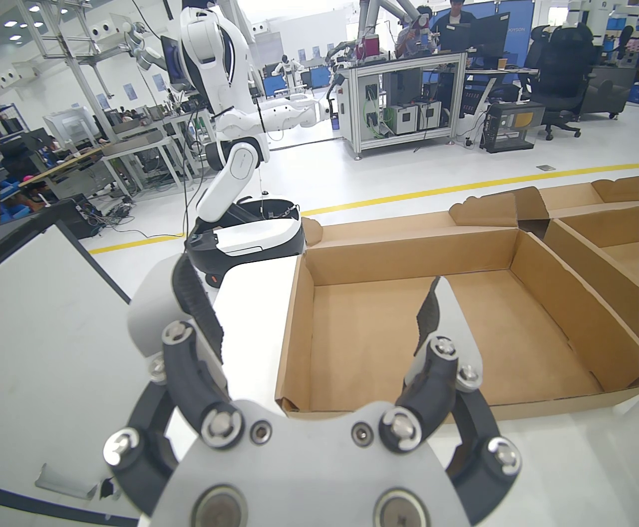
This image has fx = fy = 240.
- deeper object, the spot at pixel [253, 364] vs the spot at pixel [467, 120]: spot at pixel [467, 120]
- deeper object, the spot at pixel [365, 87] vs the spot at pixel [97, 154]: spot at pixel [97, 154]
- deeper object, the spot at pixel [85, 77] vs the spot at pixel [545, 369]: spot at pixel [85, 77]
- range to the spot at pixel [366, 21] (m): 2.5
